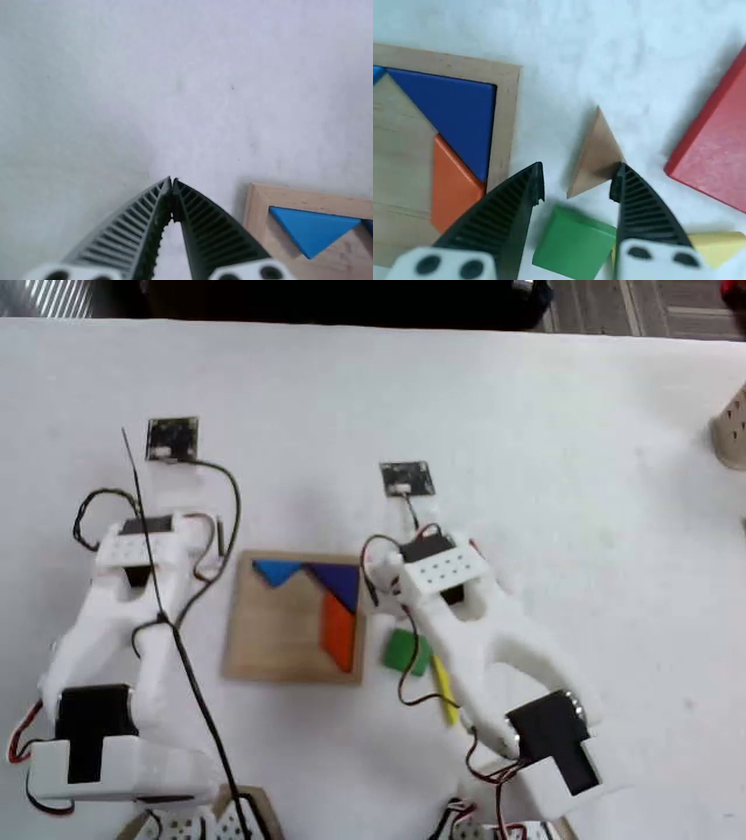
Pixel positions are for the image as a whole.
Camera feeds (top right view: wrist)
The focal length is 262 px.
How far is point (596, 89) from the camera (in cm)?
11.7
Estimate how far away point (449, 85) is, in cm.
11.5
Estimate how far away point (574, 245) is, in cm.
13.0
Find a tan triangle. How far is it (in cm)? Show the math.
Pixel: (597, 153)
Endpoints: (580, 151), (617, 163)
Size in pixels = sqrt((617 - 580)^2 + (163 - 151)^2) = 39 px
Actual size ≈ 1.8 cm
Distance = focal length * actual size / size in pixels = 262 * 1.8 / 39 = 12.1 cm
